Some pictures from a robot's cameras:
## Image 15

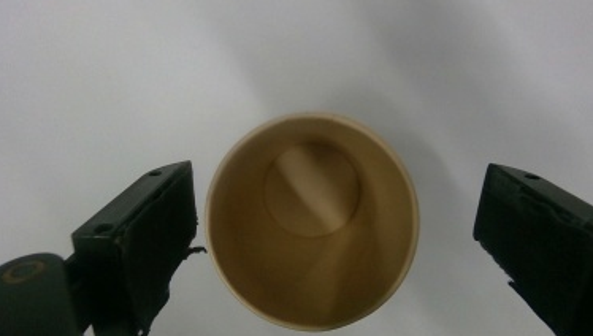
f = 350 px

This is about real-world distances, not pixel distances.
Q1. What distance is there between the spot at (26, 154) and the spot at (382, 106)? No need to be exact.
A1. 210 mm

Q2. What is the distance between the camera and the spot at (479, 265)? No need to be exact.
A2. 199 mm

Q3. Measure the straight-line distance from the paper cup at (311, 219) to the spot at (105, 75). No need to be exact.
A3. 144 mm

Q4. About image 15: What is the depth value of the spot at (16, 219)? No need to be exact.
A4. 208 mm

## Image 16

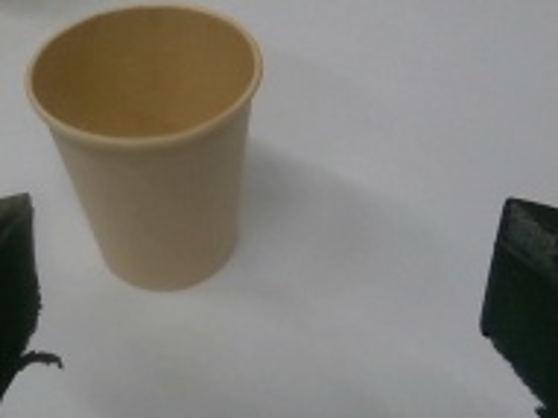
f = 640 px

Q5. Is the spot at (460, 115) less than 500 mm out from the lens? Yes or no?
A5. yes

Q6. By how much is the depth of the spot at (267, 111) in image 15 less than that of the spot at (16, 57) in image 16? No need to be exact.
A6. 140 mm

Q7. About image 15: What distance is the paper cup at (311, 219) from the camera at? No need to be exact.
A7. 198 mm

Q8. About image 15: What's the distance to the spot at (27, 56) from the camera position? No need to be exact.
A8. 198 mm

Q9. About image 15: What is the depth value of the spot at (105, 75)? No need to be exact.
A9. 197 mm

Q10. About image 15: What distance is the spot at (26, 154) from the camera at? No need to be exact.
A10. 204 mm

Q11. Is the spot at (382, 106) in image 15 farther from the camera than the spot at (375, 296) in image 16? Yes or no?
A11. no

